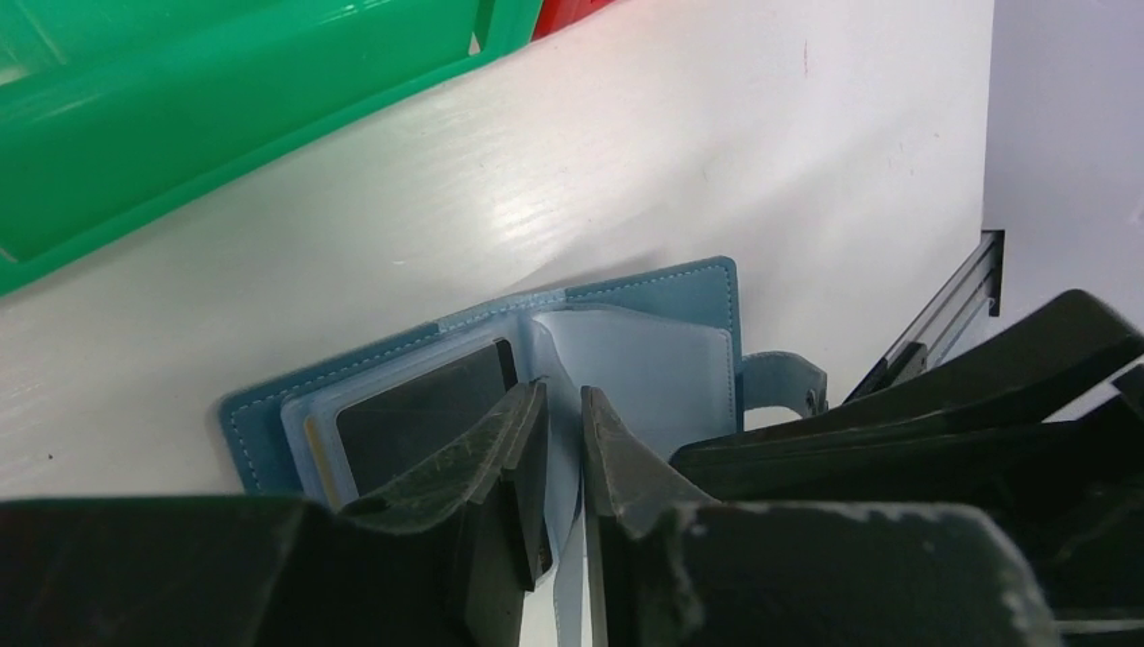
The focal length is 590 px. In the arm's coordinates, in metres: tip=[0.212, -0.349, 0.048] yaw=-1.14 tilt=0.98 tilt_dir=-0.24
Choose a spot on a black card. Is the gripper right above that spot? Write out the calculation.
Black card: pixel (418, 421)
Going straight down, the gripper lands at: (490, 371)
Offset right in the image ≈ -0.023 m
Offset up in the image ≈ -0.010 m
Image right, in the arm's axes = (cos(yaw), sin(yaw)) = (cos(-1.14), sin(-1.14)) = (0.418, -0.909)
Image up, in the arm's axes = (-sin(yaw), cos(yaw)) = (0.909, 0.418)
Move = offset right · image right + offset up · image up = -0.023 · (0.418, -0.909) + (-0.010) · (0.909, 0.418) = (-0.019, 0.017) m
New position = tip + move = (0.212, -0.349) + (-0.019, 0.017) = (0.193, -0.332) m
Length of the move = √((-0.019)² + 0.017²) = 0.025 m
Lined up (within 0.02 m)? 0.025 ≥ 0.02, so no
